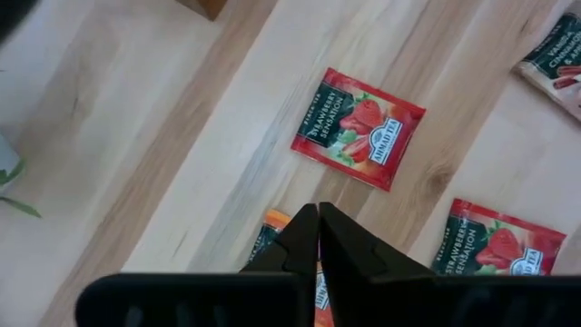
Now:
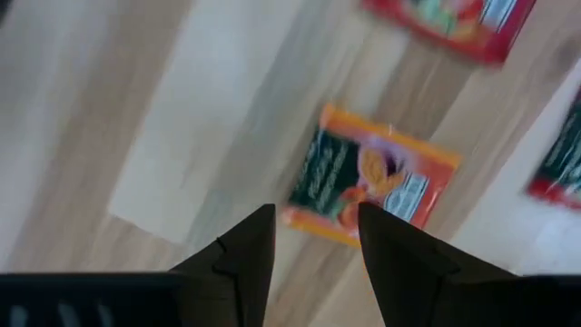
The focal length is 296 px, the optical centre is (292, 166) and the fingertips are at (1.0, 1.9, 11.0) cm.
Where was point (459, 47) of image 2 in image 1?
[359, 175]
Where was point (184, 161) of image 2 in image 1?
[176, 241]
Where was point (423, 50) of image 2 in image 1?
[336, 175]
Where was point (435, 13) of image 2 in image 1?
[340, 154]
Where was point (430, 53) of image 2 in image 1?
[341, 177]
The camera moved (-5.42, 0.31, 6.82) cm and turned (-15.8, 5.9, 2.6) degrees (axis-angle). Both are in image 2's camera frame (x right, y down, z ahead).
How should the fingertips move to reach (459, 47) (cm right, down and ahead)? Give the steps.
In image 1: (359, 175)
Lens distortion: small
With the camera's turn undone = (359, 175) rotated by (15.8, -5.9, -2.6) degrees = (327, 90)
Parallax in x = 327 - 459 = -132 px
Pixels from centre = 327 - 292 = 35 px
Depth = (focal length × move right - pixels from centre × move ahead) / parallax = (296 × (-5.42) - 35 × 6.82) / (-132) = (-1604.32 - 238.7) / (-132) = -1843.02 / (-132) = 14.0 cm
Right of the camera ≈ 8.1 cm
Down from the camera ≈ -5.7 cm
From the fingertips = (right, down, depth) - fingertips = (8.1, -5.7, 14.0) - (1.0, 1.9, 11.0) = (7.1, -7.6, 3.0) cm
Is that point where the fingertips would close? no
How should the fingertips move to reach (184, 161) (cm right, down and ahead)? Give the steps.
In image 1: (176, 241)
Lens distortion: small
With the camera's turn undone = (176, 241) rotated by (15.8, -5.9, -2.6) degrees = (146, 165)
Parallax in x = 146 - 184 = -38 px
Pixels from centre = 146 - 292 = -146 px
Depth = (focal length × move right - pixels from centre × move ahead) / parallax = (296 × (-5.42) - (-146) × 6.82) / (-38) = (-1604.32 - (-995.72)) / (-38) = -608.6 / (-38) = 16.0 cm
Right of the camera = (x - centre x) × depth / focal length = (184 - 292) × 16.0 / 296 = -5.8 cm
Down from the camera = (y - centre y) × depth / focal length = (161 - 166) × 16.0 / 296 = -0.3 cm
From the fingertips = (right, down, depth) - fingertips = (-5.8, -0.3, 16.0) - (1.0, 1.9, 11.0) = (-6.8, -2.2, 5.0) cm
Is that point where the fingertips would close? no
